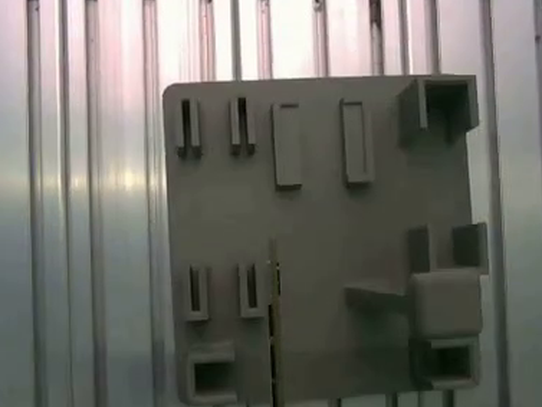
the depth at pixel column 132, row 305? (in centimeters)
37.7
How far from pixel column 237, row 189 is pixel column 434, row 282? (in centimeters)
16.9
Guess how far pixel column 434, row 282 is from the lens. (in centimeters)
25.1
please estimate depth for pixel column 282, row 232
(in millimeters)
383
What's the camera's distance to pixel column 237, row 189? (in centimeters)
38.4
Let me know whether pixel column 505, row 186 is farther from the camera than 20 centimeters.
yep
